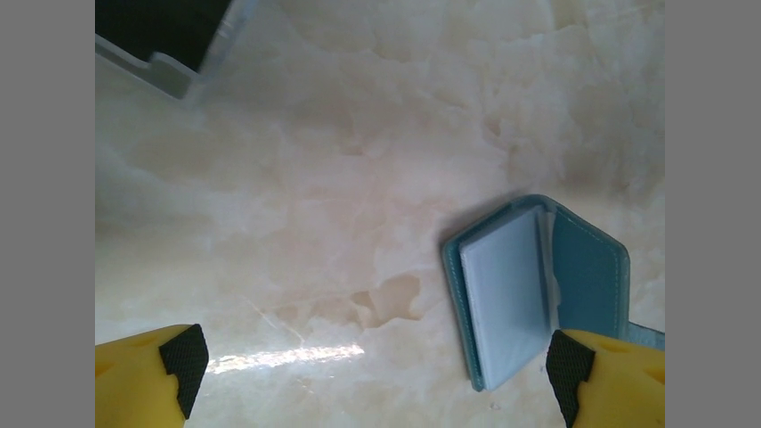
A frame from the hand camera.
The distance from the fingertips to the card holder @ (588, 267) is 14.3 centimeters.
